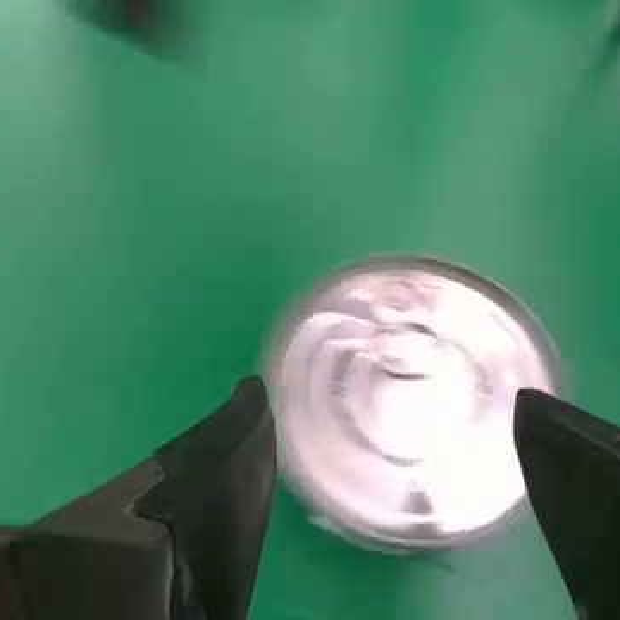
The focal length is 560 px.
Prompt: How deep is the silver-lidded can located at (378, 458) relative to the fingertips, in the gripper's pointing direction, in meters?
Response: 0.051 m

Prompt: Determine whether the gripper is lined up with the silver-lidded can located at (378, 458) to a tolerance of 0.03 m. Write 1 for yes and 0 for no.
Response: 0

